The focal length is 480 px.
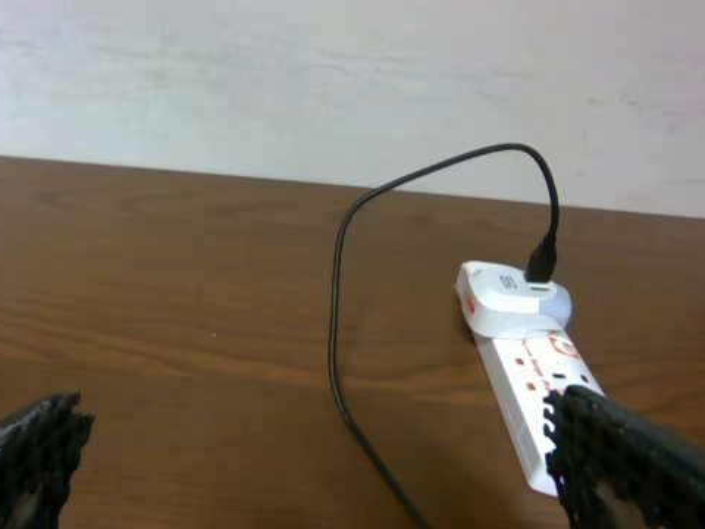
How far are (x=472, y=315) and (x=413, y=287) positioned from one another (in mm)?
87

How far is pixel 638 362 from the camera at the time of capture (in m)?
0.385

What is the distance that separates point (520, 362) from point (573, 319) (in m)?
0.129

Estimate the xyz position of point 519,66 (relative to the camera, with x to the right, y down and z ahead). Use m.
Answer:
(0.185, -0.222, 0.552)

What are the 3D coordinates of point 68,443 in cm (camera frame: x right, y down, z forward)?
(-5.6, 3.6, 8.9)

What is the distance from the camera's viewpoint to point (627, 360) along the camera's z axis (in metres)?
0.385

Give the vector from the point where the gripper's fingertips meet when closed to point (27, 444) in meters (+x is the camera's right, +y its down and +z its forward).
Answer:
(-0.046, -0.003, -0.018)

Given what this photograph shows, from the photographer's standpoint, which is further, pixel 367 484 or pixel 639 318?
pixel 639 318

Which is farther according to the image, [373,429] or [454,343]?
[454,343]

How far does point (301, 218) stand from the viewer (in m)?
0.521

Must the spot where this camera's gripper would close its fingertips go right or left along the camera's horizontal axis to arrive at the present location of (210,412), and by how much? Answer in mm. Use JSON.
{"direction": "left", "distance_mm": 78}

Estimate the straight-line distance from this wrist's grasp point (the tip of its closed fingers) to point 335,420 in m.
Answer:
0.210

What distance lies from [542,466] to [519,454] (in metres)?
0.021

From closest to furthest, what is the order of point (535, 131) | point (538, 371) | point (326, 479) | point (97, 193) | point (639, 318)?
point (326, 479), point (538, 371), point (639, 318), point (97, 193), point (535, 131)

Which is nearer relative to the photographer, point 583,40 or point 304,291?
point 304,291

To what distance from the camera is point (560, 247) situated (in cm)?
52.9

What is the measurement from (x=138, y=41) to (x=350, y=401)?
0.470 m

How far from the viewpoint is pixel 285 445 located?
27.5 centimetres

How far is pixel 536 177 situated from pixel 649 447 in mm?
596

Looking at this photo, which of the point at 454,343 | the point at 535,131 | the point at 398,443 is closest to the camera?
the point at 398,443

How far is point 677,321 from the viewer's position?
0.441 meters

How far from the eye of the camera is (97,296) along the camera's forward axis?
14.54 inches

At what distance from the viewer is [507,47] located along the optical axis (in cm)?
54.1

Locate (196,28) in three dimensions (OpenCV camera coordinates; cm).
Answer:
(-17.6, -26.4, 51.6)

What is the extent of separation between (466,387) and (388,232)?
21.8 cm

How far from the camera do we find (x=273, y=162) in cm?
59.9

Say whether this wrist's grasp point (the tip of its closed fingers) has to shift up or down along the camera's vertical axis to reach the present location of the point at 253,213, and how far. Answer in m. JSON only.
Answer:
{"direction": "up", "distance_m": 0.090}
